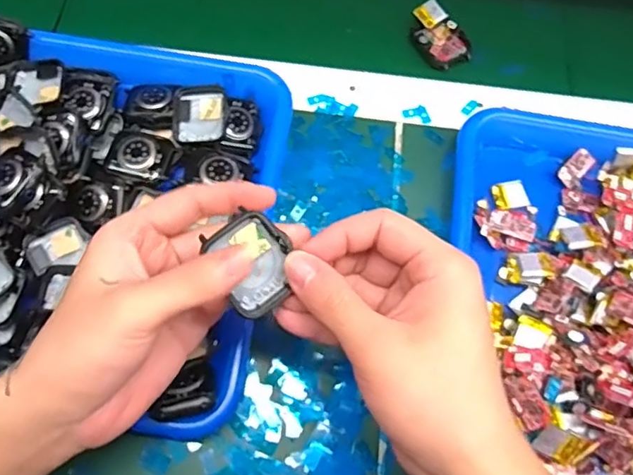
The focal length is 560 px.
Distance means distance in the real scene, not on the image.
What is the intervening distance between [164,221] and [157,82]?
17.8 cm

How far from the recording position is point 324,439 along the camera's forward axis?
1.140 feet

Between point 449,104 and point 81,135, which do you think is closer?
point 81,135

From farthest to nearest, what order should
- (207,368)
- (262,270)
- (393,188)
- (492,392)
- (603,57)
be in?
(603,57) → (393,188) → (207,368) → (262,270) → (492,392)

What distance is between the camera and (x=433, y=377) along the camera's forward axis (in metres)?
0.232

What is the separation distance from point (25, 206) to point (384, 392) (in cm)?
24.4

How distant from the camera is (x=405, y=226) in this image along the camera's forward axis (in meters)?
0.263

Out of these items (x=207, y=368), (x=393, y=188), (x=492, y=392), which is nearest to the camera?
(x=492, y=392)

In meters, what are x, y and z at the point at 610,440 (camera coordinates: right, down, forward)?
(0.158, 0.109, 0.322)

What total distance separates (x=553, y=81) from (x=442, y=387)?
0.313 metres

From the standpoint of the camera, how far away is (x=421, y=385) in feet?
0.763

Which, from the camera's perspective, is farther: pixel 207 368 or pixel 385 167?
pixel 385 167

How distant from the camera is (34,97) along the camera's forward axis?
0.383 meters

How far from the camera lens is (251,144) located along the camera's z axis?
1.293 ft

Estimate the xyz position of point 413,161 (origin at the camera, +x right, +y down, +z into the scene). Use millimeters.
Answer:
(70, -57, 414)

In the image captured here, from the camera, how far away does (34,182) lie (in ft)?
1.101

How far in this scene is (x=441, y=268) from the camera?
253 mm

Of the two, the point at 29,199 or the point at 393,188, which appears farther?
the point at 393,188

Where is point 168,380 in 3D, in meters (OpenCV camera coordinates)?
(-0.075, 0.071, 0.285)

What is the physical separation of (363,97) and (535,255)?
0.167 meters

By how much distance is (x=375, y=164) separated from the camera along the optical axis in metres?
0.410

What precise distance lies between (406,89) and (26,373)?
0.324 metres

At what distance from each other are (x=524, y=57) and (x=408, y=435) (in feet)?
1.126
